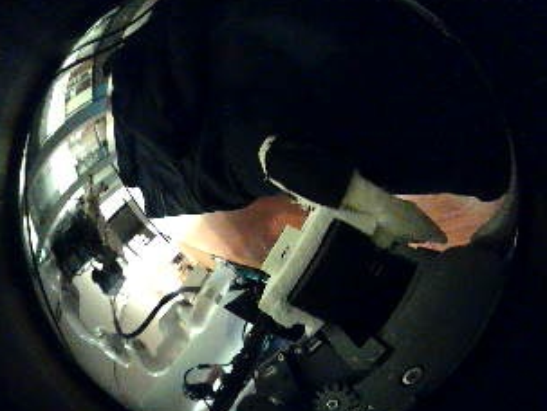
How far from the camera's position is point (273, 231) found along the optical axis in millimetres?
162

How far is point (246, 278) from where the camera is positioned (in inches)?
22.32

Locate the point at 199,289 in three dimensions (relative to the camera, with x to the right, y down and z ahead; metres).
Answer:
(-0.312, 0.363, 0.479)

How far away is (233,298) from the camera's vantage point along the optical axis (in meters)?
0.566

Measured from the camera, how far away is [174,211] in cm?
21.7

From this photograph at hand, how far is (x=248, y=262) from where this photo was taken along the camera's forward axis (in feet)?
0.887

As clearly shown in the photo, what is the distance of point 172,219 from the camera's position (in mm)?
343

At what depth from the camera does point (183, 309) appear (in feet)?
1.292

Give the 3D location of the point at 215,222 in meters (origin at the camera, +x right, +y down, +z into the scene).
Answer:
(-0.096, 0.029, 0.215)

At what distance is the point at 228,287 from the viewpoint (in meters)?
0.505

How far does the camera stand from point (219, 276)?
1.663 feet
